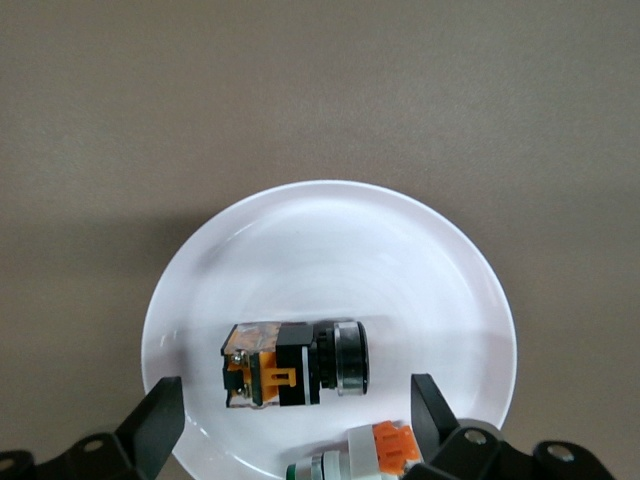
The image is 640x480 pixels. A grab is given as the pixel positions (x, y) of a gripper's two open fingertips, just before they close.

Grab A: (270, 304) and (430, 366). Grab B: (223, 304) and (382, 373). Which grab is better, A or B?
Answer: B

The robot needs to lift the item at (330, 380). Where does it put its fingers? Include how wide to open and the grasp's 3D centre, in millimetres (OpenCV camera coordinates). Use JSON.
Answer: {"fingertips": [[218, 334], [377, 368]], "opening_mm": 82, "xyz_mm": [-12, 55, 195]}

